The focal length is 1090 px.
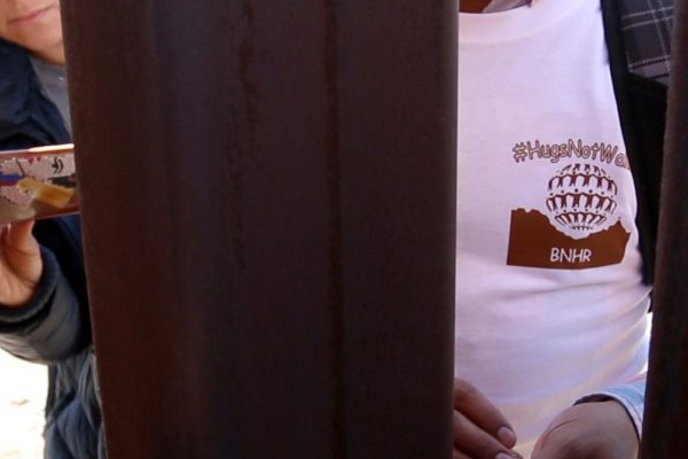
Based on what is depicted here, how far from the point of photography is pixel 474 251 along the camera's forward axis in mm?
1204

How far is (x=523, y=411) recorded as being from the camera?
3.96 feet

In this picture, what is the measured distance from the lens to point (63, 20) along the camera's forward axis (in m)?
0.66

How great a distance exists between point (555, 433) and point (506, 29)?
0.50 meters

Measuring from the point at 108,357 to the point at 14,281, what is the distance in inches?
30.7

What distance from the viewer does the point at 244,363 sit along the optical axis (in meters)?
0.64

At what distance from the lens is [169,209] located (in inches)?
24.6

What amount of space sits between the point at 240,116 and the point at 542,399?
0.71 m

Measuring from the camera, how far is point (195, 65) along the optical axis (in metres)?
0.60

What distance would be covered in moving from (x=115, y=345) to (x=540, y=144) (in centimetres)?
66

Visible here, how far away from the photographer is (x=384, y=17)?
627 millimetres

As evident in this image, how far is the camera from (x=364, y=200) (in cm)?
65

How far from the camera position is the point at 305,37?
24.0 inches

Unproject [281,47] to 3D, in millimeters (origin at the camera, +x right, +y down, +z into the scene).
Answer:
(-34, -100, 606)

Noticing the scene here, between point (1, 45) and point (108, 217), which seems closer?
point (108, 217)

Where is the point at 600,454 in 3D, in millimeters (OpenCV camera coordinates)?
(217, 191, 912)

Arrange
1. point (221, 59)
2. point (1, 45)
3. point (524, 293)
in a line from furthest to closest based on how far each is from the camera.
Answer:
point (1, 45)
point (524, 293)
point (221, 59)

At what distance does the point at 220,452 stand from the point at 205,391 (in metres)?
0.04

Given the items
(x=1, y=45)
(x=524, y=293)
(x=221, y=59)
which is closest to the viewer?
(x=221, y=59)

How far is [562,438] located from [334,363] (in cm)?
33

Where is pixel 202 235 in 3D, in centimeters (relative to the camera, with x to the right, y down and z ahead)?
(-8, 0, 62)

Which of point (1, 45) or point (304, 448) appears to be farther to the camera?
point (1, 45)
